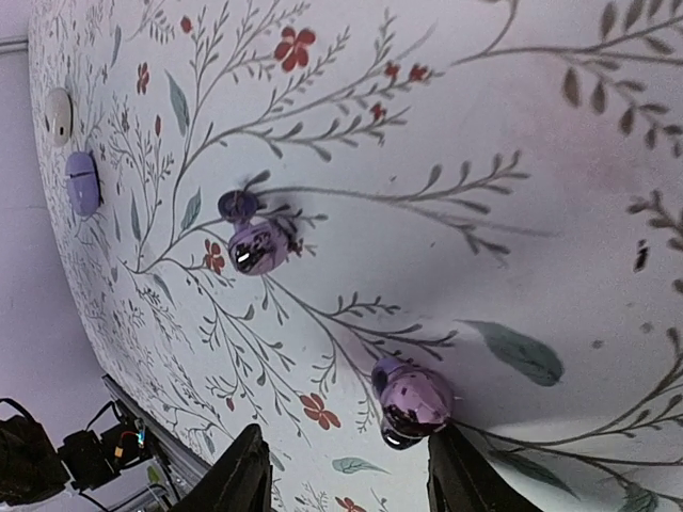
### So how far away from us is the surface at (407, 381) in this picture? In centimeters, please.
~8.8 centimeters.

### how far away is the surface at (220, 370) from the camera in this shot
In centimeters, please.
~17.4 centimeters.

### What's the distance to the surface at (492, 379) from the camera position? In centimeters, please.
~8.0 centimeters.

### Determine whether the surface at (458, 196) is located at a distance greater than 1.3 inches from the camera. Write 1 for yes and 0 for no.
1

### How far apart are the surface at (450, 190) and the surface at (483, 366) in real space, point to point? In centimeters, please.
~4.2 centimeters.

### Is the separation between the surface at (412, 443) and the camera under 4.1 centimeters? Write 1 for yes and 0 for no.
0

